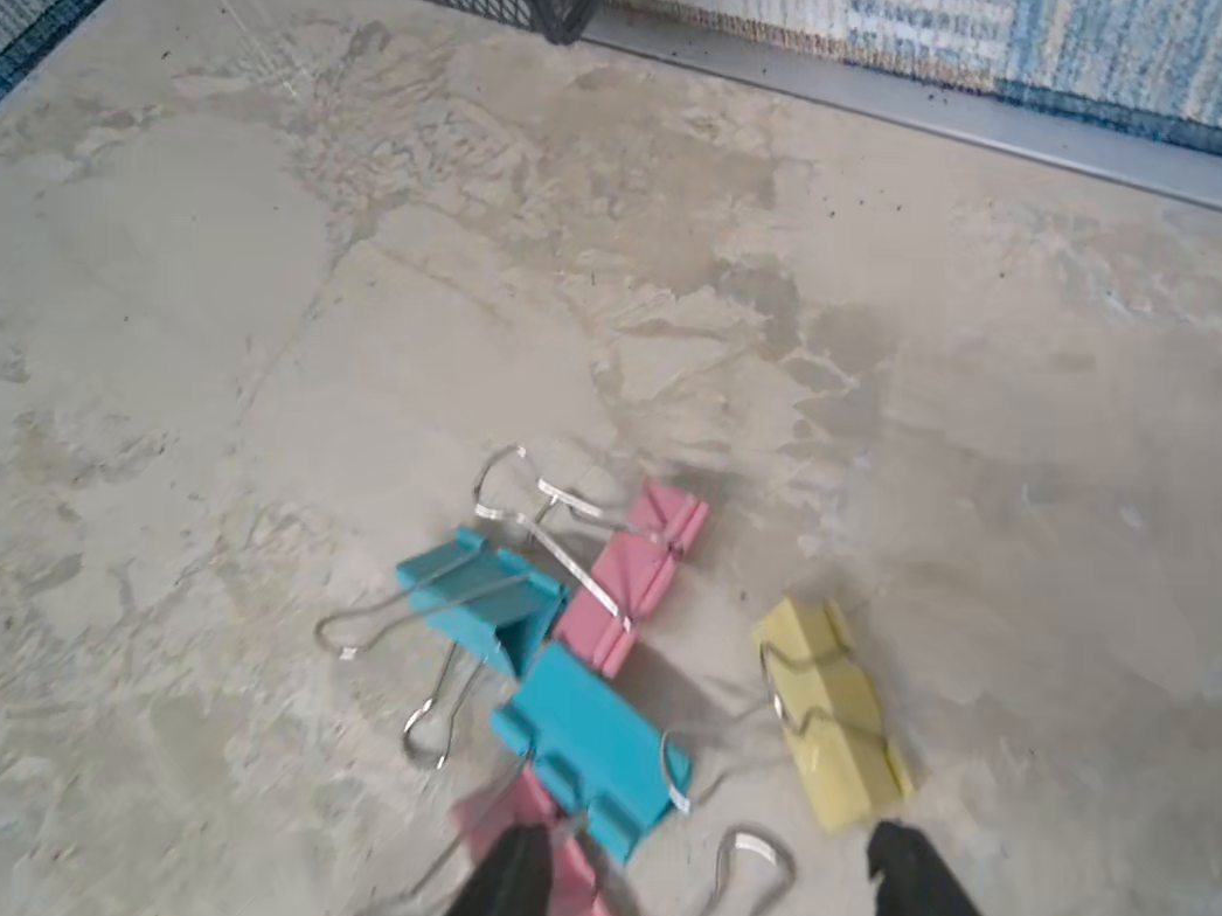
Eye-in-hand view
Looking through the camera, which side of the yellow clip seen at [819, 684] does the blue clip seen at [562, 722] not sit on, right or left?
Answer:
right
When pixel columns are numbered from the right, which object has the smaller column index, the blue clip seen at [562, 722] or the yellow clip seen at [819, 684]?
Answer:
the yellow clip
